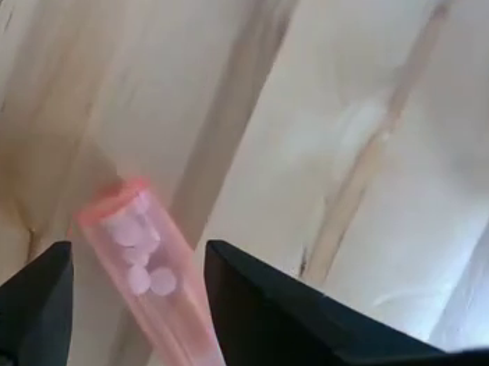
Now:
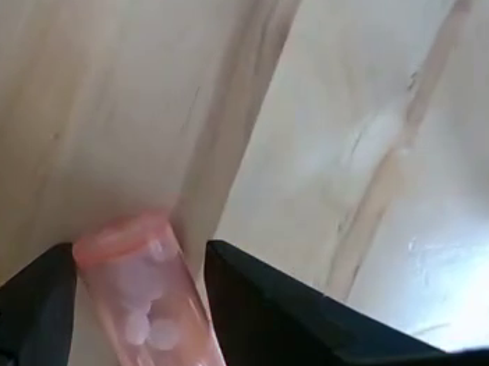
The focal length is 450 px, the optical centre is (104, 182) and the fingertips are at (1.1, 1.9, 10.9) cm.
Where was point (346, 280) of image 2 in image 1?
[331, 247]
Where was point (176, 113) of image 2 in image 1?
[186, 98]
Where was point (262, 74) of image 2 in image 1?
[262, 67]
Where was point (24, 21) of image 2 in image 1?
[65, 12]
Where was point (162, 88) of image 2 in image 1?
[176, 76]
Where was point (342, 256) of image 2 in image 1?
[328, 227]
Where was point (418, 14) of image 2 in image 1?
[403, 16]
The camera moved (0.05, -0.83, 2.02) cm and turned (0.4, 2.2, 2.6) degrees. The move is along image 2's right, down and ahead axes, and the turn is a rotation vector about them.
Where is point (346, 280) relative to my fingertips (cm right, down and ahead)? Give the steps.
In image 1: (331, 247)
Lens distortion: small
With the camera's turn undone = (331, 247) rotated by (-0.4, -2.2, -2.6) degrees = (313, 239)
Shift in y = 239 - 280 = -41 px
Pixels from centre = 239 - 182 = 57 px
Depth = (focal length × move down - pixels from centre × move ahead) / shift = (450 × (-0.83) - 57 × 2.02) / (-41) = (-373.5 - 115.14) / (-41) = -488.64 / (-41) = 11.9 cm
Right of the camera = (x - centre x) × depth / focal length = (346 - 104) × 11.9 / 450 = 6.4 cm
Down from the camera = (y - centre y) × depth / focal length = (280 - 182) × 11.9 / 450 = 2.6 cm
Offset = (right, down, depth) - fingertips = (6.4, 2.6, 11.9) - (1.1, 1.9, 10.9) = (5.3, 0.7, 1.0) cm
Between the fingers? no
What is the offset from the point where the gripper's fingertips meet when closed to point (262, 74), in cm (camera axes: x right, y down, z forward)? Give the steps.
In image 1: (262, 67)
Lens distortion: small
With the camera's turn undone = (262, 67) rotated by (-0.4, -2.2, -2.6) degrees = (237, 65)
Shift in x = 237 - 262 = -25 px
Pixels from centre = 237 - 104 = 133 px
Depth = (focal length × move right - pixels from centre × move ahead) / shift = (450 × 0.05 - 133 × 2.02) / (-25) = (22.5 - 268.66) / (-25) = -246.16 / (-25) = 9.8 cm
Right of the camera = (x - centre x) × depth / focal length = (262 - 104) × 9.8 / 450 = 3.4 cm
Down from the camera = (y - centre y) × depth / focal length = (74 - 182) × 9.8 / 450 = -2.4 cm
Offset = (right, down, depth) - fingertips = (3.4, -2.4, 9.8) - (1.1, 1.9, 10.9) = (2.3, -4.3, -1.1) cm
Between the fingers? no
